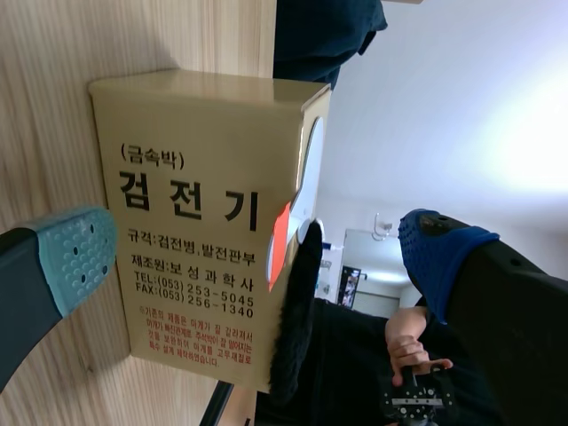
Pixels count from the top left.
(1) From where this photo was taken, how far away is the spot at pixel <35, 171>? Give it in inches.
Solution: 5.5
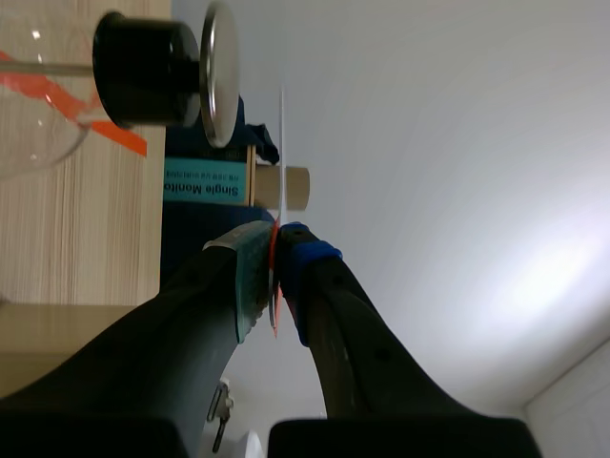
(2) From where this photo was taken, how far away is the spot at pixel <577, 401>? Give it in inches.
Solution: 71.3
